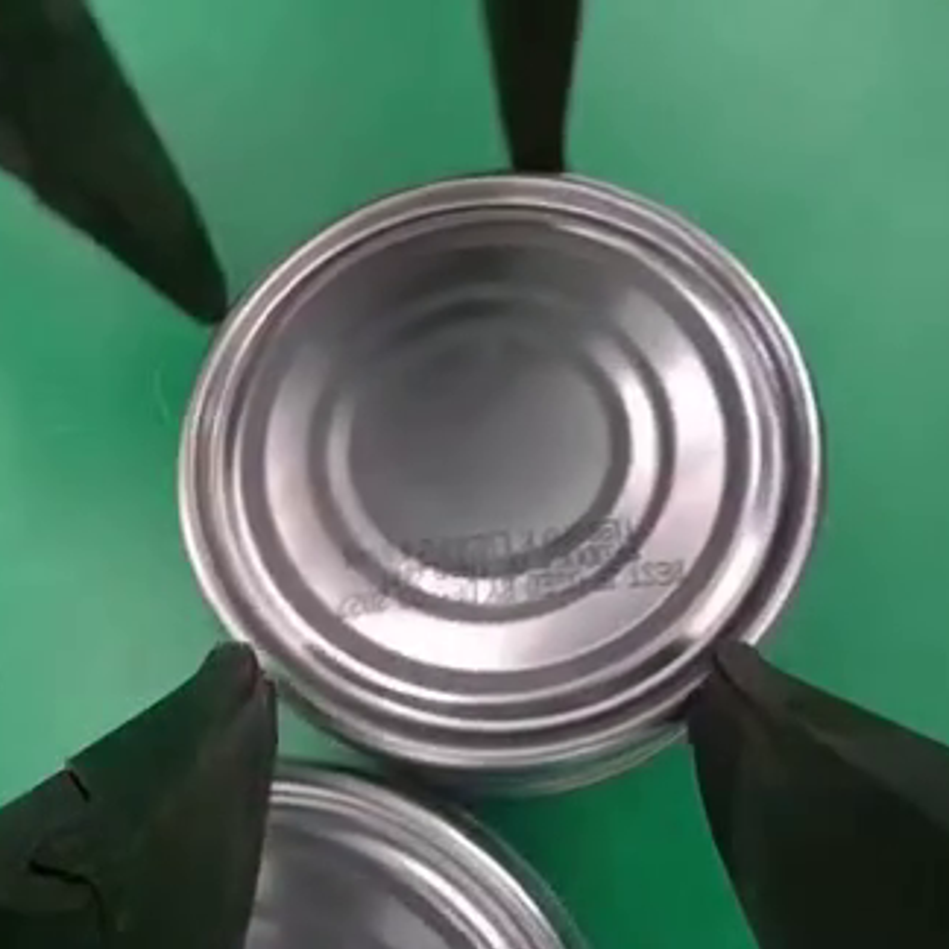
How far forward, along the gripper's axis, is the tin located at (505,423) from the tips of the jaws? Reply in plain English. The fingertips would draw even with the tin located at (505,423) after a forward move of 1.5 cm.
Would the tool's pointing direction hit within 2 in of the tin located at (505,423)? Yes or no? yes
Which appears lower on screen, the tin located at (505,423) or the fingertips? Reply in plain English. In the photo, the fingertips appear lower than the tin located at (505,423).
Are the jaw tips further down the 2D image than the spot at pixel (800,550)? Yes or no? Yes.
